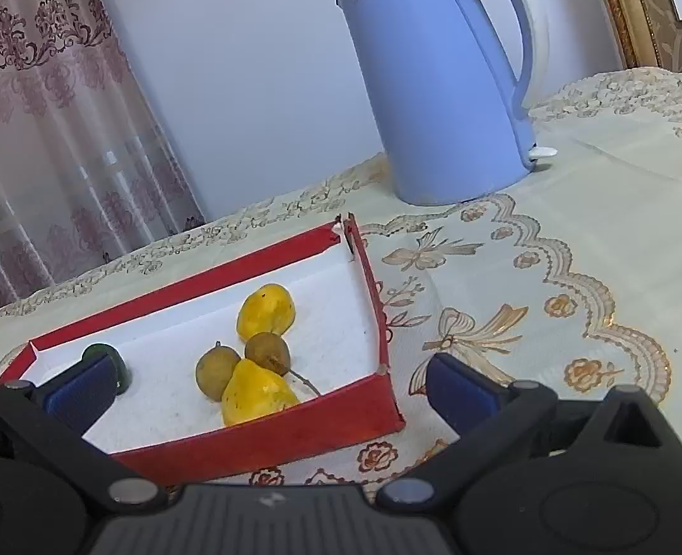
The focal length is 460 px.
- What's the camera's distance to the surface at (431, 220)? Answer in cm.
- 39.5 cm
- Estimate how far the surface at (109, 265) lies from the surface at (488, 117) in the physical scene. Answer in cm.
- 56.6 cm
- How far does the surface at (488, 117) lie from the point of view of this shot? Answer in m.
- 0.379 m
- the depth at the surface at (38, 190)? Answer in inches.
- 39.0 in
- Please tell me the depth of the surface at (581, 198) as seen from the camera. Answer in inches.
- 12.8 in
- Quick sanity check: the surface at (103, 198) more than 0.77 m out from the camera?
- yes
